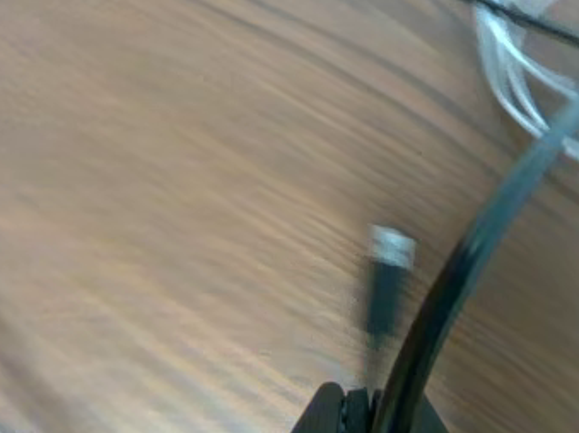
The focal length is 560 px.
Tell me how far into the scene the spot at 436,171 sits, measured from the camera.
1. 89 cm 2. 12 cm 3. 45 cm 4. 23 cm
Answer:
4. 23 cm
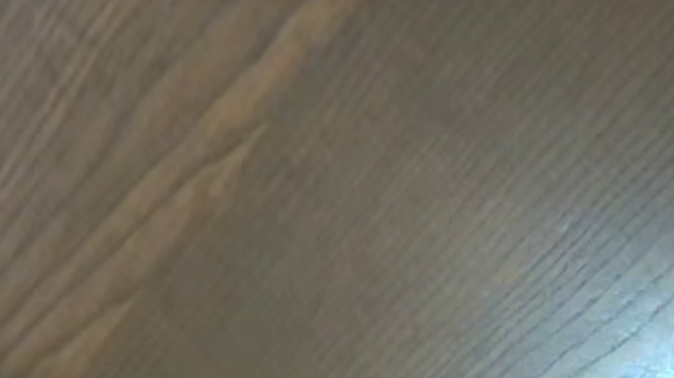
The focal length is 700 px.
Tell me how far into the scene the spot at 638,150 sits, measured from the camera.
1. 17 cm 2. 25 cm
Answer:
2. 25 cm
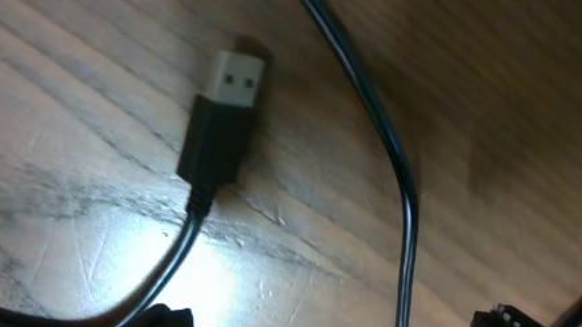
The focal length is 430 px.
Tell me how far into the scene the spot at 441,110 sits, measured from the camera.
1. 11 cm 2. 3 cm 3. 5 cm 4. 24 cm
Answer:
1. 11 cm
